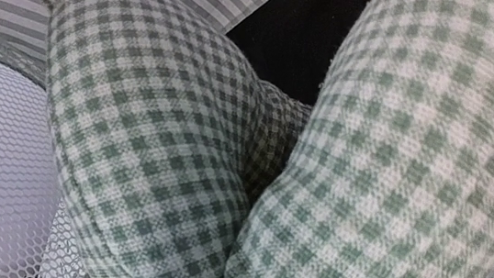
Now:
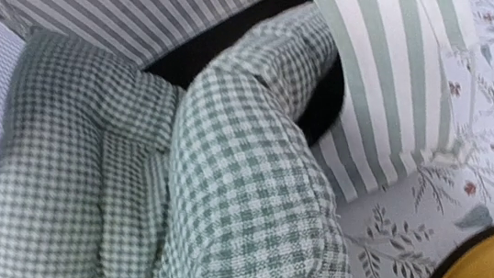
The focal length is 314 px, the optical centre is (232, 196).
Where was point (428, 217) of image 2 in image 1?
out of view
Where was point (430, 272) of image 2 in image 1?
out of view
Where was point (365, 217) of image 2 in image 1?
out of view
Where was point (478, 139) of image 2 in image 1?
out of view
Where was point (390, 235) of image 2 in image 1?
out of view
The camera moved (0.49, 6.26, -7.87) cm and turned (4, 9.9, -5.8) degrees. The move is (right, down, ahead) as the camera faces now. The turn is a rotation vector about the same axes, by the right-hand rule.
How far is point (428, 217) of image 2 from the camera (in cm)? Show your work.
In image 1: out of view, so can't triangulate
Depth ≈ 20.7 cm
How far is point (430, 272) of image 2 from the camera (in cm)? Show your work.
In image 1: out of view, so can't triangulate
Depth ≈ 19.3 cm
